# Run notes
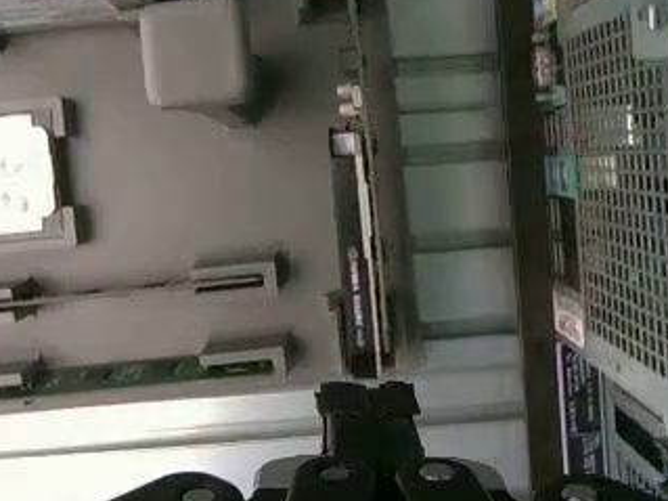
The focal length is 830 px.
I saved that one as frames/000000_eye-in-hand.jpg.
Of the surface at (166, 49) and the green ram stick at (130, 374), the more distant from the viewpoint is the green ram stick at (130, 374).
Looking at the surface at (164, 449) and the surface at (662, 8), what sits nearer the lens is the surface at (662, 8).
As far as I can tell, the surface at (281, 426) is 380 mm from the camera.
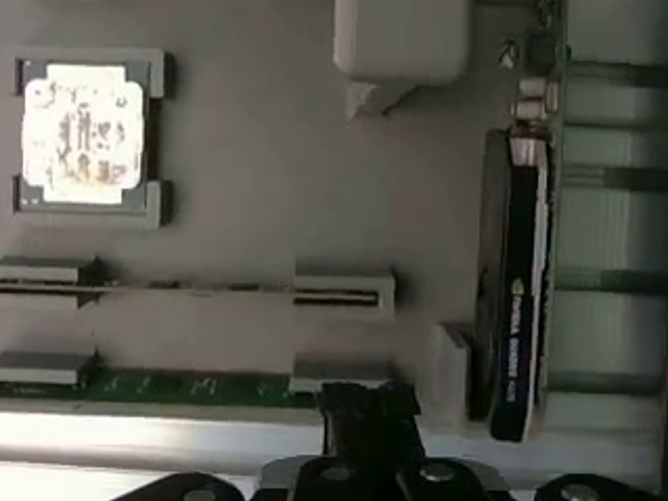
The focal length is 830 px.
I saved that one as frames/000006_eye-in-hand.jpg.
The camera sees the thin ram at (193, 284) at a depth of 308 mm.
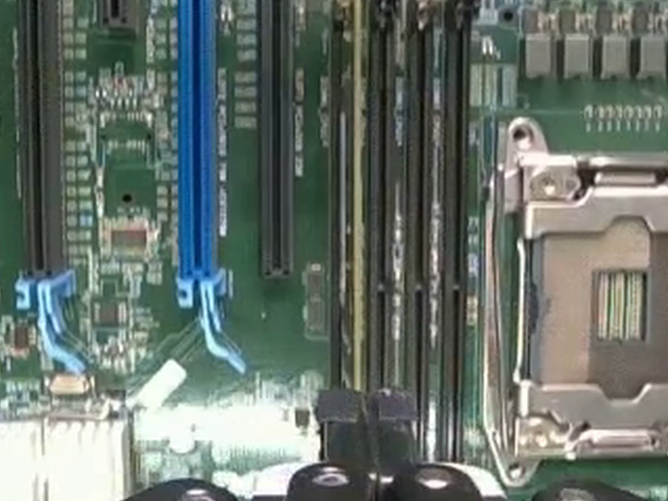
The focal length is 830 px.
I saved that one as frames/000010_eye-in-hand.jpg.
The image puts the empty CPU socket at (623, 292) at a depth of 232 mm.
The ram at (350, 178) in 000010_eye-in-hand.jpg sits 223 mm from the camera.
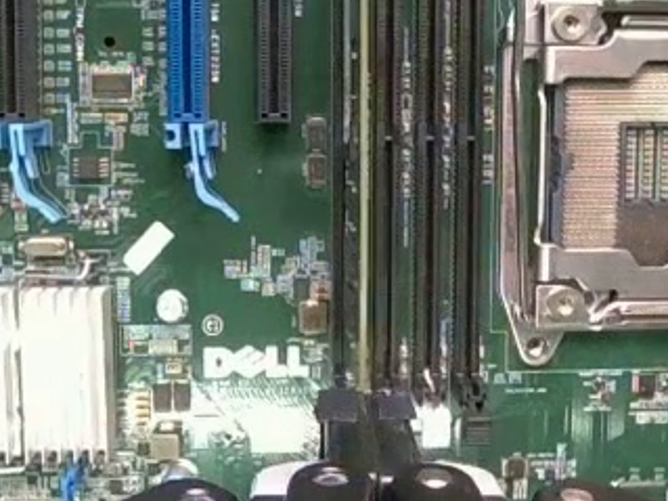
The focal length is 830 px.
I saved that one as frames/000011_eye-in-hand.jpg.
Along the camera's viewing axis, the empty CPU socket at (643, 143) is 208 mm out.
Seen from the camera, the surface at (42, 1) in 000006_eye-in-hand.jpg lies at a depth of 296 mm.
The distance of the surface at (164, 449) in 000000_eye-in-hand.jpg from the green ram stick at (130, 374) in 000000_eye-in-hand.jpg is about 47 mm.
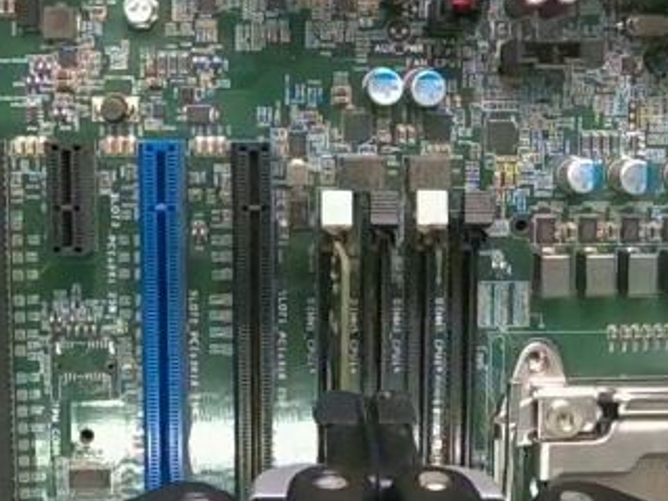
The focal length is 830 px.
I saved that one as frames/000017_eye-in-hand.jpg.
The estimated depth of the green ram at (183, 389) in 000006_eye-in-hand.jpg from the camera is 297 mm.
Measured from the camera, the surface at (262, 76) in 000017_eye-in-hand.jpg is 188 mm away.
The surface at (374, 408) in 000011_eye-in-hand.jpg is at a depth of 150 mm.
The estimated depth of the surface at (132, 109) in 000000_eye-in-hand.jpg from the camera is 354 mm.
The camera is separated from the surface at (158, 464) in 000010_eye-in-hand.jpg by 235 mm.
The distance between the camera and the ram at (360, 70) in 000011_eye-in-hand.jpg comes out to 200 mm.
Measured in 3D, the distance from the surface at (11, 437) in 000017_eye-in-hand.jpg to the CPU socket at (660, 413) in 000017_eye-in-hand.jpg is 155 mm.
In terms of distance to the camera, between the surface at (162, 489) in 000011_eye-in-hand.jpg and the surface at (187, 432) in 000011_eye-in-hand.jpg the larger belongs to the surface at (187, 432) in 000011_eye-in-hand.jpg.
